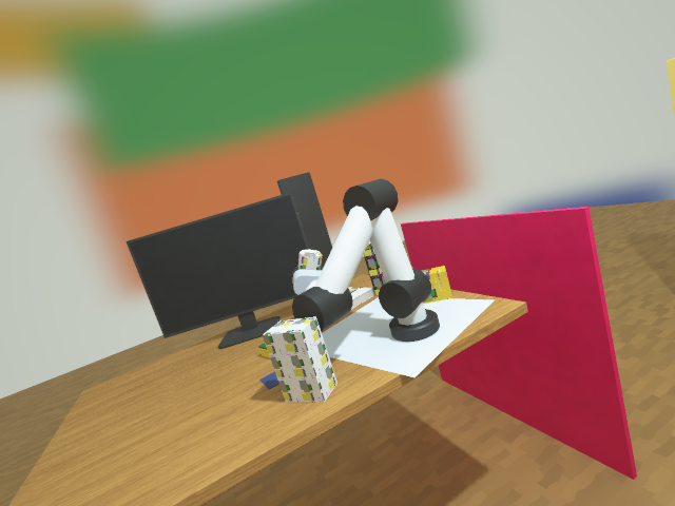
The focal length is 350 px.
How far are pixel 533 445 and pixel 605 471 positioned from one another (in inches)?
9.13

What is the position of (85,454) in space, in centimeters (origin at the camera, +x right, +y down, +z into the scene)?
(-57.8, 46.4, 80.5)

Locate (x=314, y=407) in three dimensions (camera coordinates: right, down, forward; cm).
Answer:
(-4.7, 31.8, 72.1)

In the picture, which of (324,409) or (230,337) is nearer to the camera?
(324,409)

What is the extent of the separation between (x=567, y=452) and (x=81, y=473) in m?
1.51

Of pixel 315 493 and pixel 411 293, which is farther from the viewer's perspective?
pixel 315 493

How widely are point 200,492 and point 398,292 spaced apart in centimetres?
55.8

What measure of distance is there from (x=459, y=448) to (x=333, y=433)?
621 millimetres

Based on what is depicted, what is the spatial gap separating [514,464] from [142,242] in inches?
62.23

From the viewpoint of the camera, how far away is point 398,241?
0.87 m

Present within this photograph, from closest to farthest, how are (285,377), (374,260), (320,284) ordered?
(285,377), (320,284), (374,260)

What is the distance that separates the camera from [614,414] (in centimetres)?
110.6

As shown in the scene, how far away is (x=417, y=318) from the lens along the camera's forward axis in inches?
34.91

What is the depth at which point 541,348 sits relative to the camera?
127.0 centimetres

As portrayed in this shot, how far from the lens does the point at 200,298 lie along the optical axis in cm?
129.0

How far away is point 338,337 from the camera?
3.398ft

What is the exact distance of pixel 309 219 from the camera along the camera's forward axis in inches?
98.46

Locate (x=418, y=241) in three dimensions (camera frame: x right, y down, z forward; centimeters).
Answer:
(39.4, -5.4, 171.1)

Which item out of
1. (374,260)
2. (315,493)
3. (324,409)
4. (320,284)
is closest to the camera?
(324,409)

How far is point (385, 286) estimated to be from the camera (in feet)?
2.88

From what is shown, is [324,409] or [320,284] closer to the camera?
[324,409]

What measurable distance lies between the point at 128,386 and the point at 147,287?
1.103 ft

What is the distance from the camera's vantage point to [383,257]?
87.6 cm
